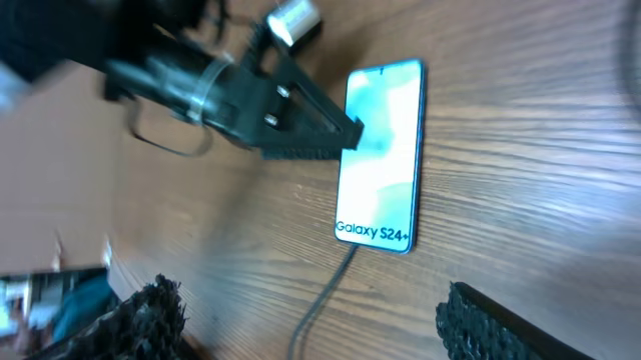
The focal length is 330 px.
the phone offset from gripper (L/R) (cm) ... right by 5.1
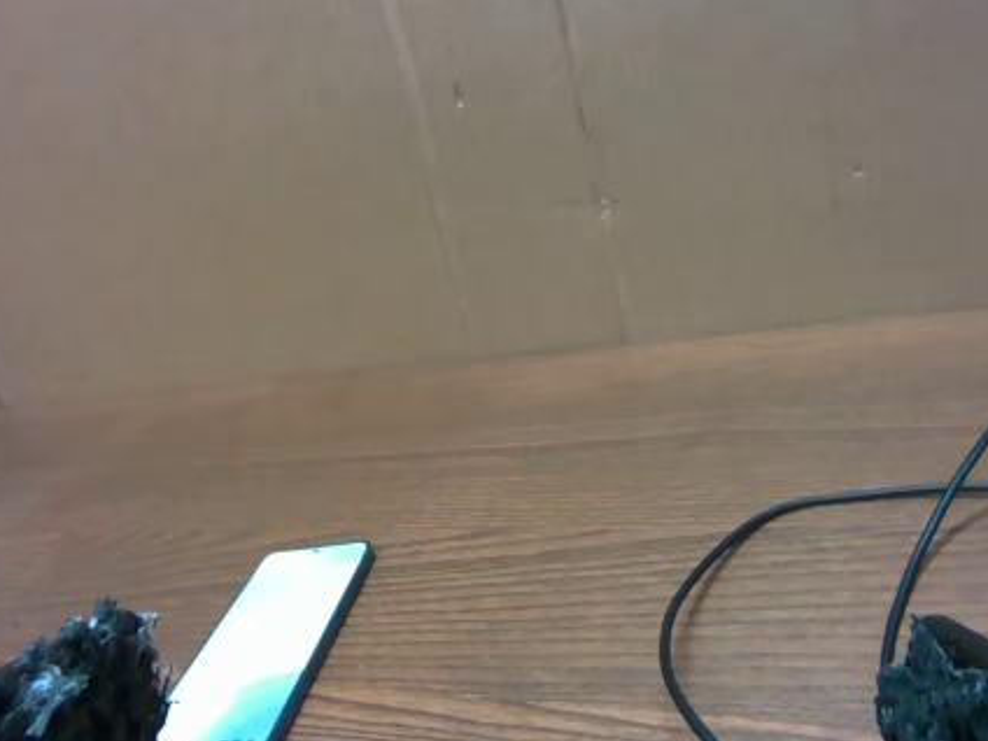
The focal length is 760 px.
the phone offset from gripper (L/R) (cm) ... left by 14.7
